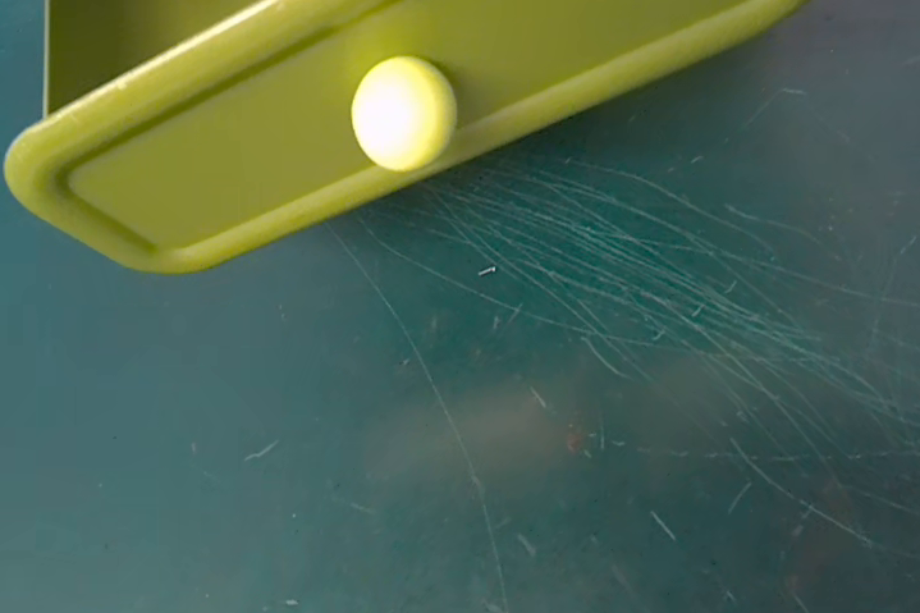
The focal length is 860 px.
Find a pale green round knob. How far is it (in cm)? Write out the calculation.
Pixel: (402, 94)
Edge pixels: (352, 114), (456, 114)
Span in the image = 456 - 352 = 104 px
Actual span ≈ 2.4 cm
Distance from the camera = focal length * actual span / span in the image = 860 * 2.4 / 104 = 19.8 cm
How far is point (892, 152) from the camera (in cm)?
24.7
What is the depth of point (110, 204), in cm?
22.7
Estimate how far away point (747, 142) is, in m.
0.270
